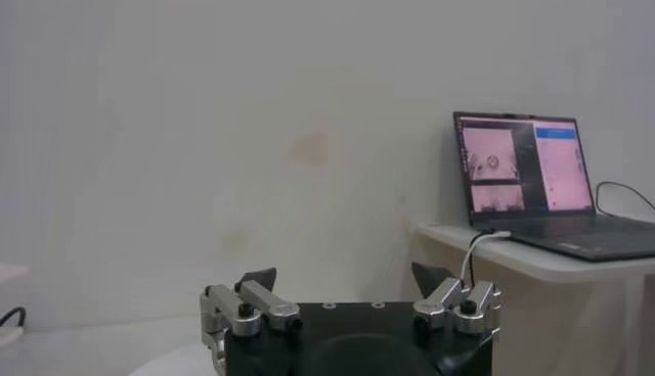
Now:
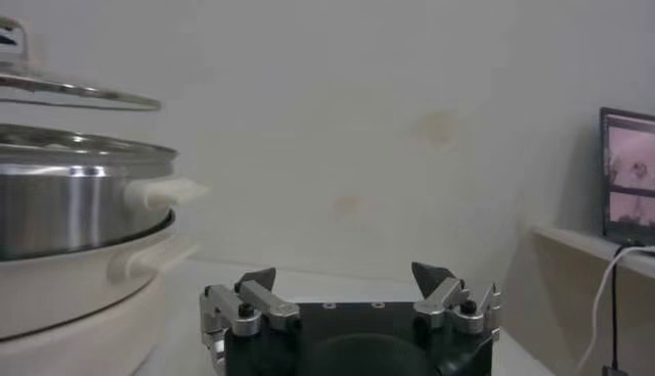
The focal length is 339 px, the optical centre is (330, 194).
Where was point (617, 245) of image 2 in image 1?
[475, 235]
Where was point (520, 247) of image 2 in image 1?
[410, 248]
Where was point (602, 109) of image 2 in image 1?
[454, 113]
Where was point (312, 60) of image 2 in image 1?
[173, 103]
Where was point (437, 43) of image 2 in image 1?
[297, 72]
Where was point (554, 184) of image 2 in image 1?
[429, 185]
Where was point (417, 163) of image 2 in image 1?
[298, 187]
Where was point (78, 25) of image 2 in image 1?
out of view
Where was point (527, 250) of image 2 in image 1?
[417, 250]
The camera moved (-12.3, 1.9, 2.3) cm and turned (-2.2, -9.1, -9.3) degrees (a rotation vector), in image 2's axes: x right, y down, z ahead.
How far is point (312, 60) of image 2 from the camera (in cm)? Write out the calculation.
In image 1: (173, 103)
Lens distortion: small
With the camera's turn undone = (173, 103) rotated by (2.2, 9.1, 9.3) degrees = (249, 75)
Parallax in x = 249 - 312 = -63 px
Pixels from centre = 249 - 330 = -81 px
Depth = (focal length * move right - pixels from centre * move ahead) / parallax = (339 * (-12.3) - (-81) * 2.3) / (-63) = (-4169.7 - (-186.3)) / (-63) = -3983.4 / (-63) = 63.2 cm
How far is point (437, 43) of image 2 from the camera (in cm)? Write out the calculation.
In image 1: (297, 72)
Lens distortion: small
With the camera's turn undone = (297, 72) rotated by (2.2, 9.1, 9.3) degrees = (372, 57)
Parallax in x = 372 - 437 = -65 px
Pixels from centre = 372 - 330 = 42 px
Depth = (focal length * move right - pixels from centre * move ahead) / parallax = (339 * (-12.3) - 42 * 2.3) / (-65) = (-4169.7 - 96.6) / (-65) = -4266.3 / (-65) = 65.6 cm
